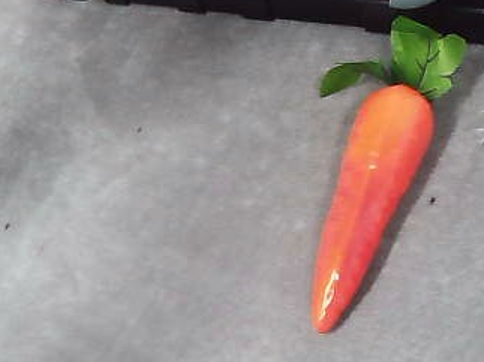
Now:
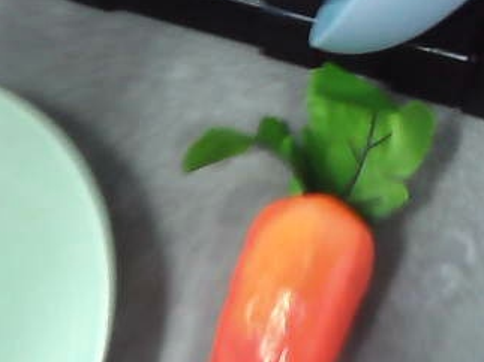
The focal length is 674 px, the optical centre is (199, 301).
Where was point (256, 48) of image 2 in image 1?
[363, 28]
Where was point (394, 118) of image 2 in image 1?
[440, 42]
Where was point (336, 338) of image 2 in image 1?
[411, 161]
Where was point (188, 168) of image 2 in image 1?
[322, 94]
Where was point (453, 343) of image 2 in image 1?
out of view
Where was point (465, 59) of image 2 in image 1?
out of view
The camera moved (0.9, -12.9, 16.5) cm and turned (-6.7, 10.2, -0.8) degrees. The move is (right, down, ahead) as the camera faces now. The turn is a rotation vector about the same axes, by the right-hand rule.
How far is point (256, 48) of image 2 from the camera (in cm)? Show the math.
Match in image 1: (363, 28)
Lens distortion: small
Without the rotation = (363, 28) rotated by (6.7, -10.2, 0.8) degrees = (250, -58)
Parallax in y = -58 - 48 = -106 px
Pixels from centre = -58 - 301 = -359 px
Depth = (focal length * move down - pixels from centre * move ahead) / parallax = (674 * (-12.9) - (-359) * 16.5) / (-106) = (-8694.6 - (-5923.5)) / (-106) = -2771.1 / (-106) = 26.1 cm
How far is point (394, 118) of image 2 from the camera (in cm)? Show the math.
Match in image 1: (440, 42)
Lens distortion: small
Without the rotation = (440, 42) rotated by (6.7, -10.2, 0.8) degrees = (324, -36)
Parallax in y = -36 - 118 = -154 px
Pixels from centre = -36 - 301 = -337 px
Depth = (focal length * move down - pixels from centre * move ahead) / parallax = (674 * (-12.9) - (-337) * 16.5) / (-154) = (-8694.6 - (-5560.5)) / (-154) = -3134.1 / (-154) = 20.4 cm
